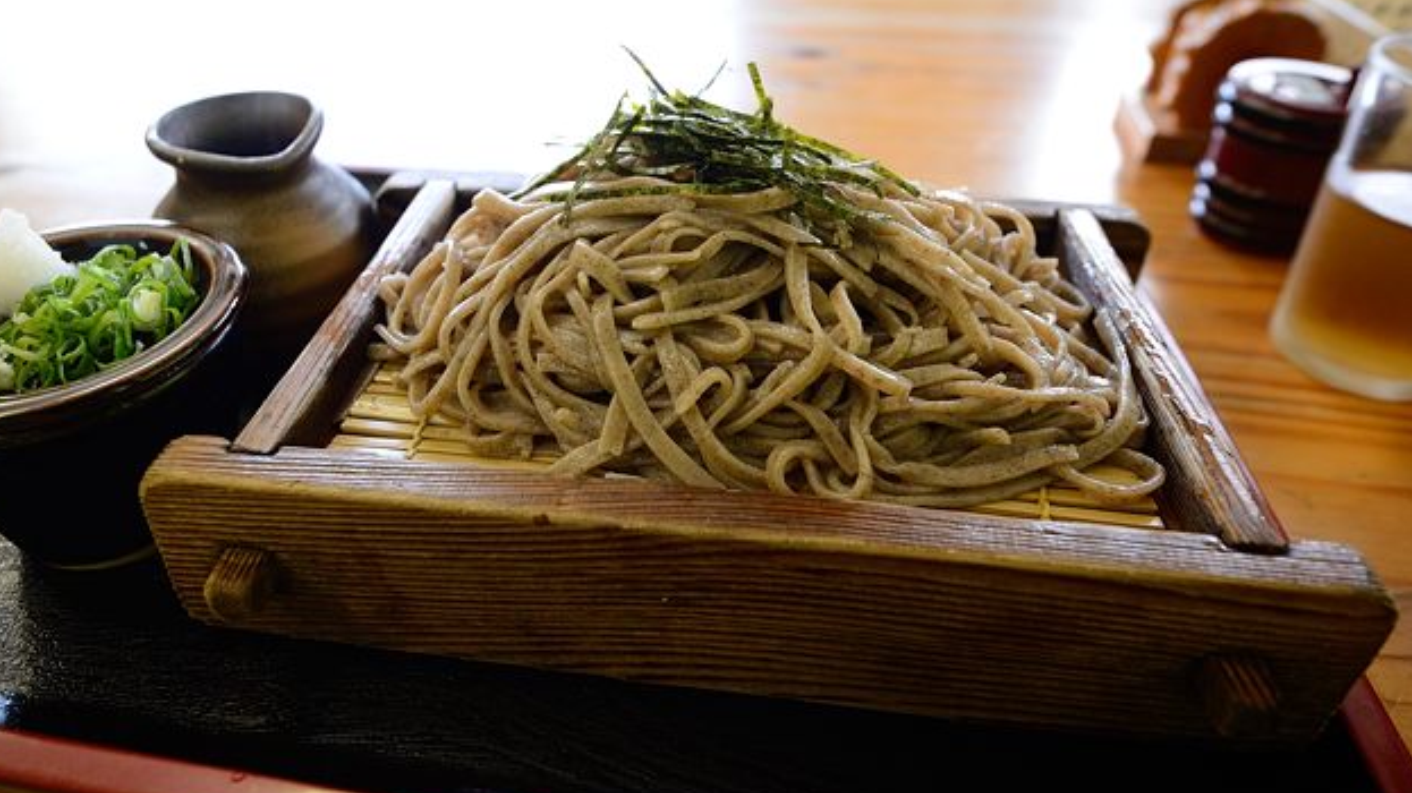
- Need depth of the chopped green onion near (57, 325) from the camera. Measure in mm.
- 248 millimetres.
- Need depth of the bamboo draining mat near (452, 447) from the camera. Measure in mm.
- 253 millimetres.
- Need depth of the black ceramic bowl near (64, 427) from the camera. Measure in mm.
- 229 millimetres.
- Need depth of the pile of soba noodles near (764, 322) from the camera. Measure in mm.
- 251 millimetres.
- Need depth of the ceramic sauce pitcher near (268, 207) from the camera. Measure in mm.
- 293 millimetres.
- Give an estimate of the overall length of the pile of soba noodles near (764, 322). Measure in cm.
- 16.1 centimetres.
